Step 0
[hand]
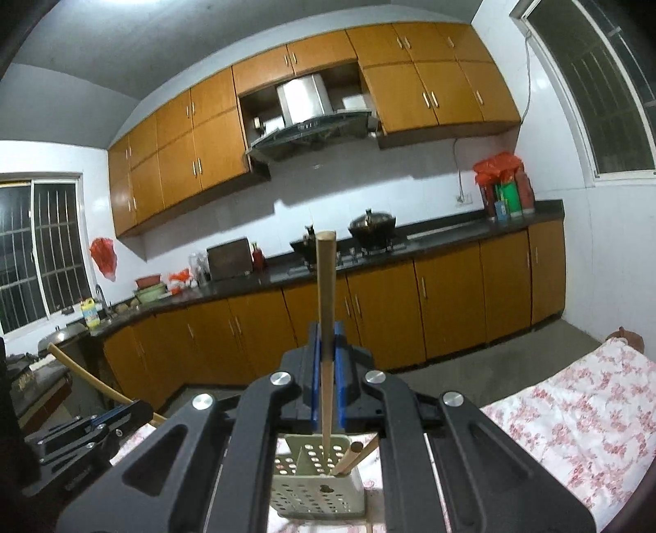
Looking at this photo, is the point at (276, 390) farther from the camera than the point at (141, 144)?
no

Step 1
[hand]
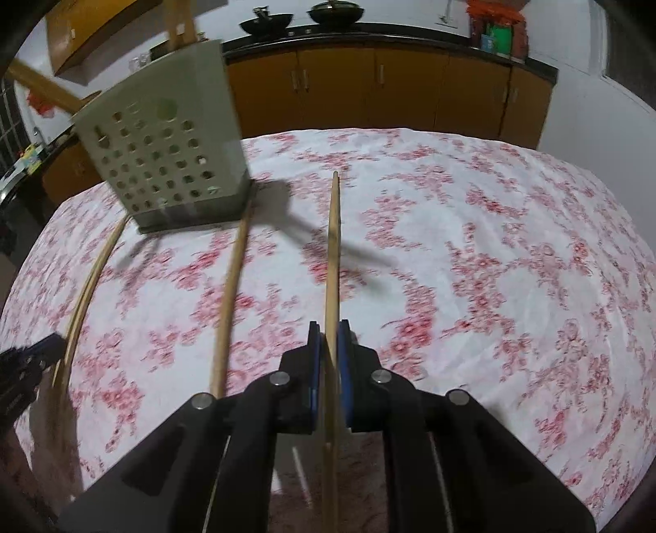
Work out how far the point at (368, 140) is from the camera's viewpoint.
Estimated at 0.27 meters.

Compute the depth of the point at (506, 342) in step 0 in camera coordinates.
Around 1.34 meters.

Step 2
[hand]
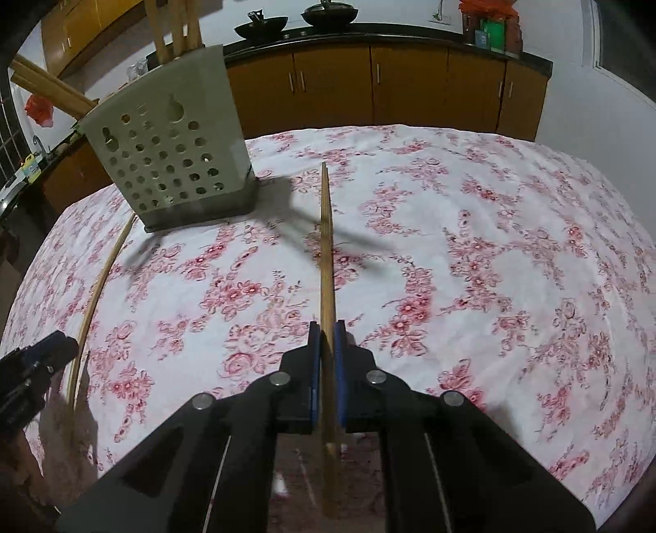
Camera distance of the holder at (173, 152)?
Somewhere near 0.15 meters.

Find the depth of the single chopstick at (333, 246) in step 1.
Its depth is about 0.17 meters.

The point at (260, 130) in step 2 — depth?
It's roughly 1.25 meters from the lens.

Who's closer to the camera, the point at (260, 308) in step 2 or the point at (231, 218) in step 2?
The point at (260, 308) in step 2, I think.

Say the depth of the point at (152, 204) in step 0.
Estimated at 1.71 meters.

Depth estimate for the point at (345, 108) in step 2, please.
It's about 1.15 meters away.

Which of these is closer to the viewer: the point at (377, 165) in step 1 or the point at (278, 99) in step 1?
The point at (377, 165) in step 1 is in front.

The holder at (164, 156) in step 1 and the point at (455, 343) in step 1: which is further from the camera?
I'd go with the holder at (164, 156) in step 1.

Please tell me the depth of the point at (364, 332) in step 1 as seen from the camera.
Close to 0.13 meters.

